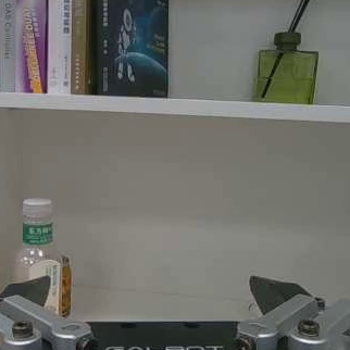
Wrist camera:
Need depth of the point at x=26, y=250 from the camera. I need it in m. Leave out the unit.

0.504

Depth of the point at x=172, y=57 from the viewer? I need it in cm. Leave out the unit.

72.5

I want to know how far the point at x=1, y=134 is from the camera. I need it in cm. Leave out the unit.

65.8

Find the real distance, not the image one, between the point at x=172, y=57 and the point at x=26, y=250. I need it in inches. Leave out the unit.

15.9

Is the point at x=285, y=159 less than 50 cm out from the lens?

no

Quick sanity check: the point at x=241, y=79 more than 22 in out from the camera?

yes

